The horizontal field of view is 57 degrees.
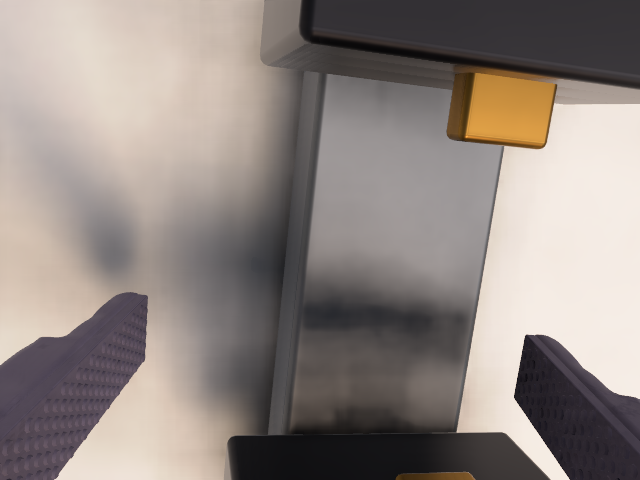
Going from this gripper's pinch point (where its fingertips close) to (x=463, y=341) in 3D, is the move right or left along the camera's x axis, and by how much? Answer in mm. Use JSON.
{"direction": "right", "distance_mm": 49}

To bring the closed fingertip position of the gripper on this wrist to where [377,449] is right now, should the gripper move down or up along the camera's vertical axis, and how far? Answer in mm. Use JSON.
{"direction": "down", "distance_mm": 37}

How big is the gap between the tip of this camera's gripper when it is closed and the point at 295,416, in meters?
0.03

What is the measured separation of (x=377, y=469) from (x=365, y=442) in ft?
0.06

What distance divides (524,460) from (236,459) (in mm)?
103

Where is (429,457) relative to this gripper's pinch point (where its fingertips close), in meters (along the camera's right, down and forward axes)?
(0.034, 0.039, 0.003)

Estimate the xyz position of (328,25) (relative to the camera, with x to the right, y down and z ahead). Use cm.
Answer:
(0.2, -4.2, 11.6)

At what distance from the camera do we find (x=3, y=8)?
0.20 meters

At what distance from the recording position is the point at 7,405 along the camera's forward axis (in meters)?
0.12

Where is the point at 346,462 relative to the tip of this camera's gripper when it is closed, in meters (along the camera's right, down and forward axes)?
(0.004, 0.038, -0.006)

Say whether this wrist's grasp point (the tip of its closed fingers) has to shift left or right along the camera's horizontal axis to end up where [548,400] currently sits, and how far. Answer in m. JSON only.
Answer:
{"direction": "right", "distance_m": 0.064}

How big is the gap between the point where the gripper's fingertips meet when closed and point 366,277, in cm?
2.7

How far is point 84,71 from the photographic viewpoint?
20.5 cm

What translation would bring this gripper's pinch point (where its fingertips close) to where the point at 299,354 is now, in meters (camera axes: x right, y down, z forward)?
(-0.012, 0.004, 0.004)

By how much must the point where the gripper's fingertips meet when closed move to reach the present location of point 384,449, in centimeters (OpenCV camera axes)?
(1.8, 3.7, 0.5)

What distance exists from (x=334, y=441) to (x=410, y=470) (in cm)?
2.9

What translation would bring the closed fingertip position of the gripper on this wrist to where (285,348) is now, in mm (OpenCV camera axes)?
(-17, 3, 14)

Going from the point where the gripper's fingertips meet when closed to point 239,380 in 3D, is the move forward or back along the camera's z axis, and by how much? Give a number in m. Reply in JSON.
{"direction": "forward", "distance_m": 0.036}

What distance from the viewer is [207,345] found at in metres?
0.23

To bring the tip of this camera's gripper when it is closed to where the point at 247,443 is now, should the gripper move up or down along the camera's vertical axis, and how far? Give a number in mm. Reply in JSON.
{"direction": "down", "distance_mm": 33}
